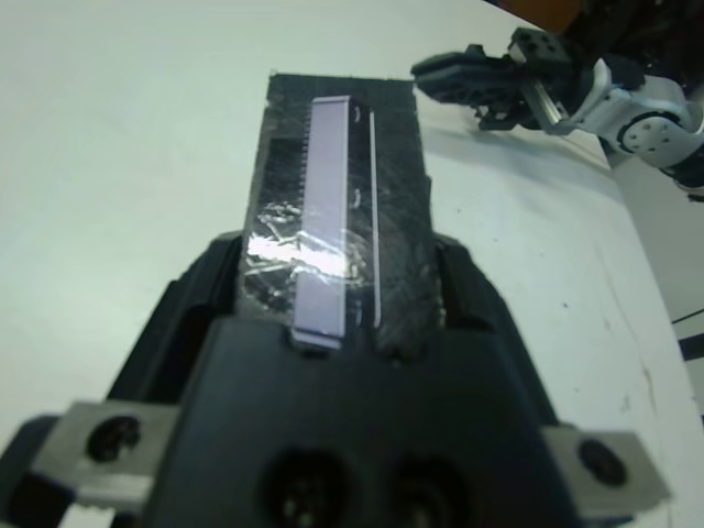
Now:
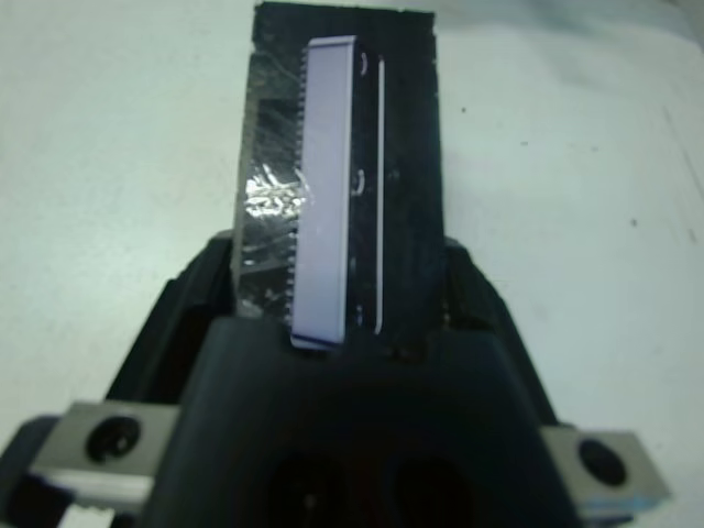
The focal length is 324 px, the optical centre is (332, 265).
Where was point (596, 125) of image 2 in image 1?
[545, 243]
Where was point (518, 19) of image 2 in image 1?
[502, 174]
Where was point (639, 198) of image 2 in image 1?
[570, 291]
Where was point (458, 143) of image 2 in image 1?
[455, 230]
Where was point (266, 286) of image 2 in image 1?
moved
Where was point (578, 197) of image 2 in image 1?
[527, 279]
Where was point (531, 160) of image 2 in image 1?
[500, 251]
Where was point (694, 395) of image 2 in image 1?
[602, 422]
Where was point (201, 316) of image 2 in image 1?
on the gripper
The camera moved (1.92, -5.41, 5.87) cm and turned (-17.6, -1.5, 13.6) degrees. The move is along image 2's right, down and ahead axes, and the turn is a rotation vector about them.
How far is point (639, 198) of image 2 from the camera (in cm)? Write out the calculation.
In image 1: (570, 291)
Lens distortion: small
Without the rotation = (570, 291) rotated by (17.6, 1.5, -13.6) degrees = (583, 128)
Parallax in y = 128 - 198 = -70 px
Pixels from centre = 128 - 265 = -137 px
Depth = (focal length * move down - pixels from centre * move ahead) / parallax = (324 * (-5.41) - (-137) * 5.87) / (-70) = (-1752.84 - (-804.19)) / (-70) = -948.65 / (-70) = 13.6 cm
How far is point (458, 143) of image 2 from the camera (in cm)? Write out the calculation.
In image 1: (455, 230)
Lens distortion: small
Without the rotation = (455, 230) rotated by (17.6, 1.5, -13.6) degrees = (452, 89)
Parallax in y = 89 - 143 = -54 px
Pixels from centre = 89 - 265 = -176 px
Depth = (focal length * move down - pixels from centre * move ahead) / parallax = (324 * (-5.41) - (-176) * 5.87) / (-54) = (-1752.84 - (-1033.12)) / (-54) = -719.72 / (-54) = 13.3 cm
